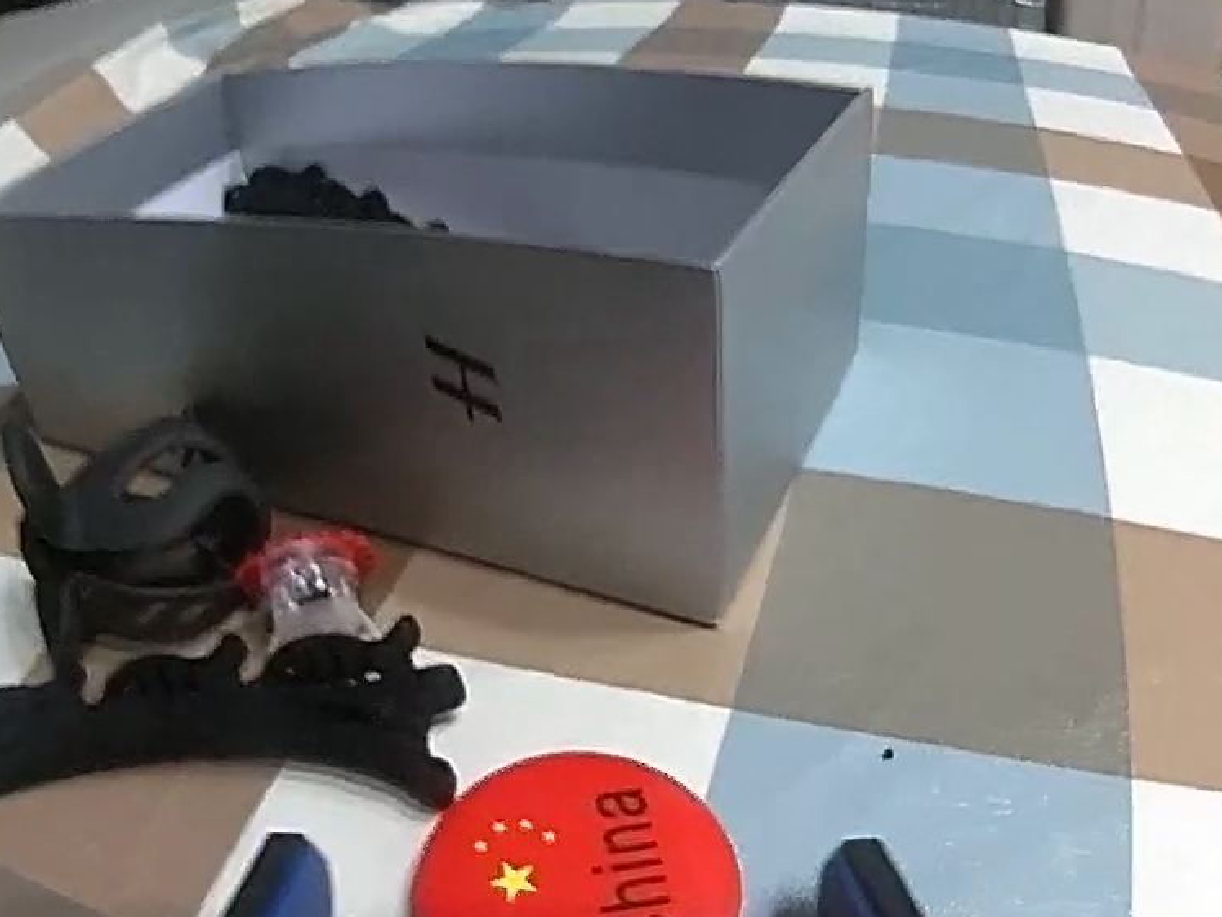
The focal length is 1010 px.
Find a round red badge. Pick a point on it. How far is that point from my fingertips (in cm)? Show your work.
Where the fingertips would meet: pixel (587, 872), depth ≈ 12.9 cm
Round red badge: pixel (575, 893), depth ≈ 12.5 cm
Ahead = object depth − fingertip depth = 12.5 − 12.9 = -0.4 cm
Right of the fingertips ≈ -0.2 cm
Down from the fingertips ≈ 0.2 cm
Distance = √(ahead² + right² + down²) = √((-0.4)² + (-0.2)² + 0.2²) = 0.5 cm
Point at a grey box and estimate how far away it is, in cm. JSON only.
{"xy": [585, 384], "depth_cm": 14.3}
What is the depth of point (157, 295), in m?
0.172
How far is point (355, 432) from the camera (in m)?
0.172
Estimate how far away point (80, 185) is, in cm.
21.6
